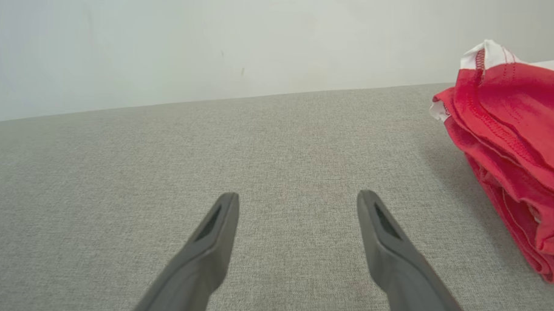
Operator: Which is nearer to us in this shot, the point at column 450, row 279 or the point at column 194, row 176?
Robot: the point at column 450, row 279
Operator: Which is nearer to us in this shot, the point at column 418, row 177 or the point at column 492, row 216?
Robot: the point at column 492, row 216
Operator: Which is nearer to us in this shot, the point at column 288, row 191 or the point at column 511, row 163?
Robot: the point at column 511, row 163
